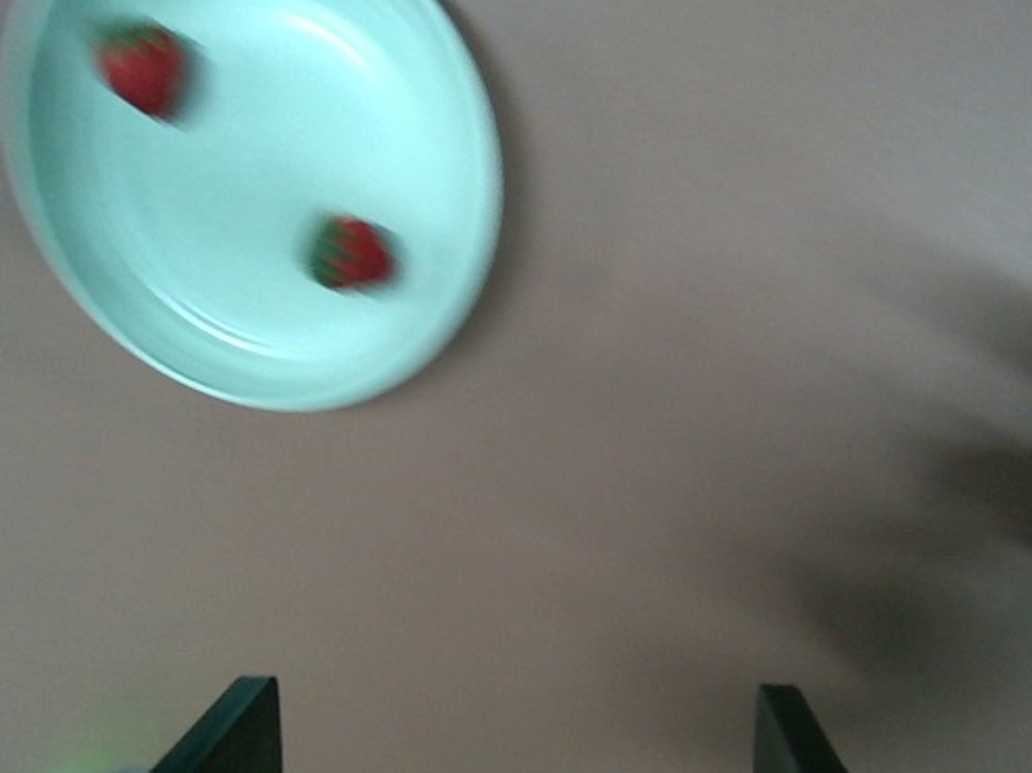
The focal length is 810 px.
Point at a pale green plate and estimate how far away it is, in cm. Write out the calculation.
Pixel: (428, 71)
Endpoints: (7, 163), (501, 163)
Size in pixels = 501 - 7 = 494 px
Physical size ≈ 20.3 cm
Depth = focal length × physical size / size in pixels = 810 × 20.3 / 494 = 33.3 cm
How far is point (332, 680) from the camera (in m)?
0.435
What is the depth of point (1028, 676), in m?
0.387
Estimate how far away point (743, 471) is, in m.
0.365
